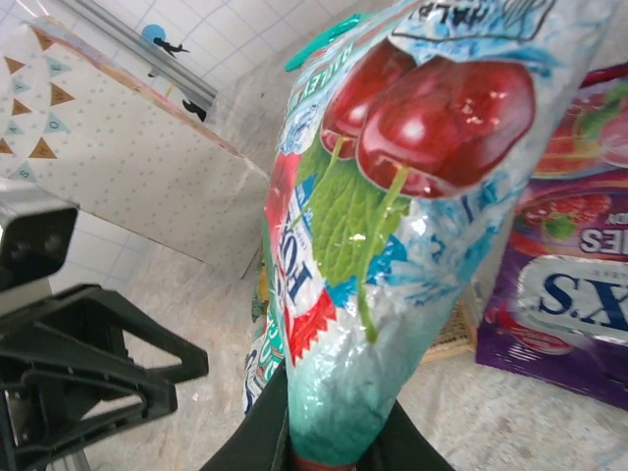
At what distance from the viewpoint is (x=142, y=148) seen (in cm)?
34.2

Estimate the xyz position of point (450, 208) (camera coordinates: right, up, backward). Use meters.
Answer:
(0.020, 0.004, -0.056)

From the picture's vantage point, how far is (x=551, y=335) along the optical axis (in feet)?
0.566

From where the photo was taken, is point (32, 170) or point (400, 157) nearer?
point (400, 157)

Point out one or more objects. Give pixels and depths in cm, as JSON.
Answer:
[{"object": "teal snack packet", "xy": [422, 195], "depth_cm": 5.7}, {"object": "purple snack packet", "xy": [570, 294], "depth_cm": 17.0}, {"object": "white paper bag", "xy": [117, 167], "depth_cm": 33.4}]

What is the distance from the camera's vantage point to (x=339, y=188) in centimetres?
6.9

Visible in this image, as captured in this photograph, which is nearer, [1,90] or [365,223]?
[365,223]

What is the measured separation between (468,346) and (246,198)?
27.5 cm

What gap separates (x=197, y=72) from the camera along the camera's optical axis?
0.854m

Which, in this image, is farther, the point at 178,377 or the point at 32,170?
the point at 32,170

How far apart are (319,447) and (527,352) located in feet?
0.516

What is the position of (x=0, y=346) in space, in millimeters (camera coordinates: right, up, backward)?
(-138, -48, -165)

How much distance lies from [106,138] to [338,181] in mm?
322

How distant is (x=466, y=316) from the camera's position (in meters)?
0.215

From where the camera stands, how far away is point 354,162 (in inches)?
2.67

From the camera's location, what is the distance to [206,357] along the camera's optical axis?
216mm

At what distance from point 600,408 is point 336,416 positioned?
162 mm

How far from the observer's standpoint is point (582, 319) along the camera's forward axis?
6.47 inches
